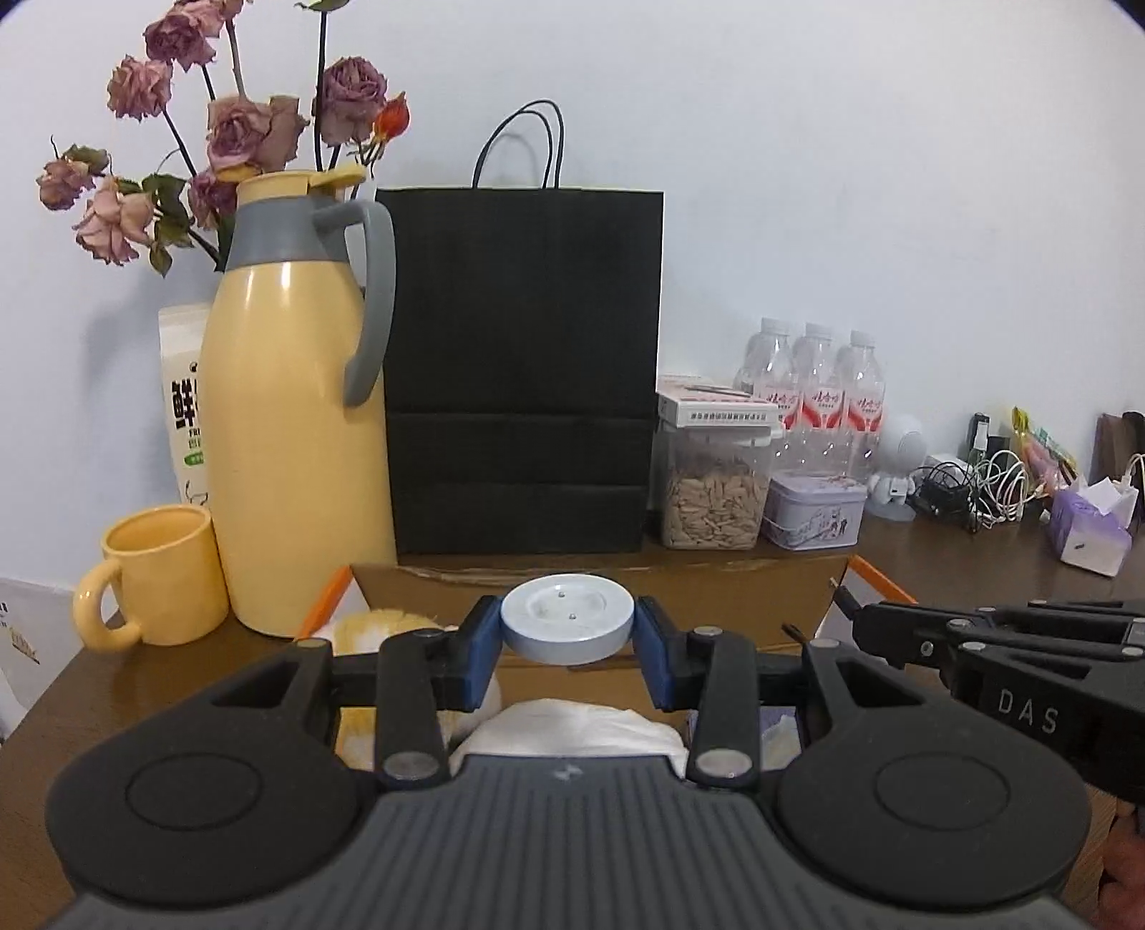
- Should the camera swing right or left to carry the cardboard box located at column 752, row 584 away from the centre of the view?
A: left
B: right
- A
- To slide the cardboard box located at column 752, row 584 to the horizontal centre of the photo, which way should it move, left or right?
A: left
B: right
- A
